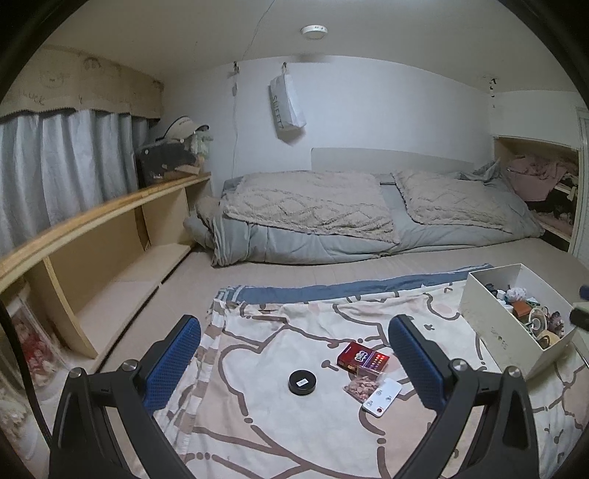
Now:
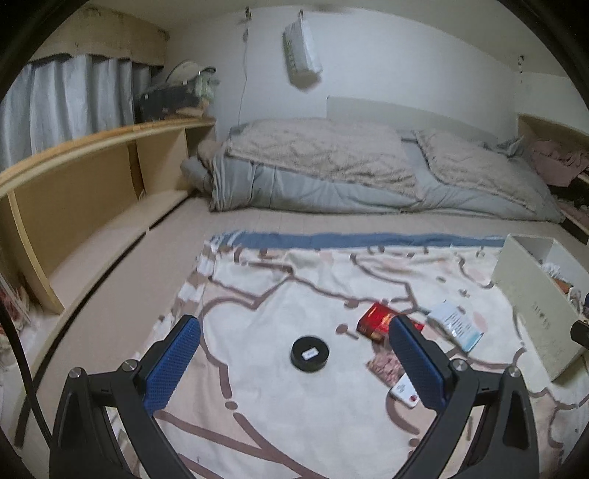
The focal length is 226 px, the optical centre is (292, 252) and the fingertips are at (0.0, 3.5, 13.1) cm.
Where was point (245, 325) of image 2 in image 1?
[253, 364]
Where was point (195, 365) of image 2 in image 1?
[220, 394]
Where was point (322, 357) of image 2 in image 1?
[311, 385]
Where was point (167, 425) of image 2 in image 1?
[204, 436]
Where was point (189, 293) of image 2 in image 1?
[209, 343]
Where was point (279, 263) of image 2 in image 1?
[276, 316]
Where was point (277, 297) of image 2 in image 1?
[276, 342]
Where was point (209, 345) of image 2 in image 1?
[228, 380]
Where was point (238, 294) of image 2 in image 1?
[246, 341]
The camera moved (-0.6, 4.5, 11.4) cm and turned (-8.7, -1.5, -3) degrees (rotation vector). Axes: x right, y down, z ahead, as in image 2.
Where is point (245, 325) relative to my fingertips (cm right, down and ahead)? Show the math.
In image 1: (253, 364)
Lens distortion: too large to triangulate
Depth by eye: about 30.0 cm
Right of the camera: about -6.6 cm
Down from the camera: about 10.1 cm
From the fingertips = (right, down, depth) - fingertips = (-6.6, 10.1, 30.0) - (0.0, 3.5, 13.1) = (-6.6, 6.6, 16.9) cm
Between the fingers? no
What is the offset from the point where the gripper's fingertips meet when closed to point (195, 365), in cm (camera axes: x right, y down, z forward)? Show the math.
In image 1: (220, 394)
Lens distortion: too large to triangulate
Depth by eye: about 22.6 cm
Right of the camera: about -11.4 cm
Down from the camera: about 13.4 cm
From the fingertips = (right, down, depth) - fingertips = (-11.4, 13.4, 22.6) - (0.0, 3.5, 13.1) = (-11.4, 9.9, 9.5) cm
Between the fingers? no
